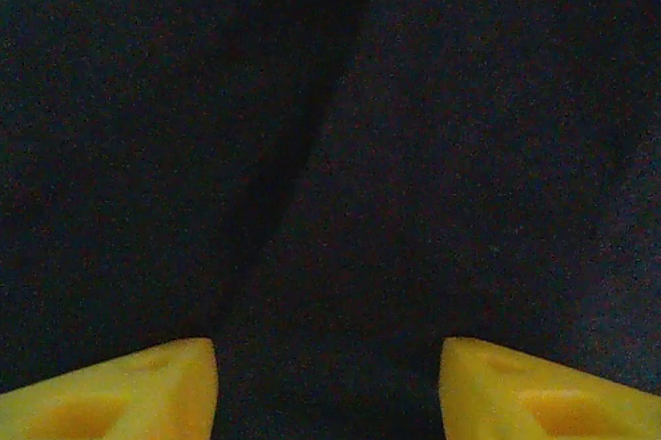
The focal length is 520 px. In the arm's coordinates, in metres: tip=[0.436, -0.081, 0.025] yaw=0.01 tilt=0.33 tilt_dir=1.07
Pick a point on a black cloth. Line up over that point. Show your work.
Black cloth: pixel (326, 113)
Where the gripper would land: (326, 367)
Gap right in the picture ~ 0.000 m
Gap up in the picture ~ 0.045 m
Picture right, in the arm's axes = (cos(yaw), sin(yaw)) = (cos(0.01), sin(0.01)) = (1.000, 0.010)
Picture up, in the arm's axes = (-sin(yaw), cos(yaw)) = (-0.010, 1.000)
Move = gap right * picture right + gap up * picture up = 0.000 * (1.000, 0.010) + 0.045 * (-0.010, 1.000) = (0.000, 0.045) m
Goal = tip + move = (0.436, -0.081) + (0.000, 0.045) = (0.436, -0.036) m
Length of the move = sqrt(0.000**2 + 0.045**2) = 0.045 m
Already lined up (within 0.02 m)? 0.045 >= 0.02, so no
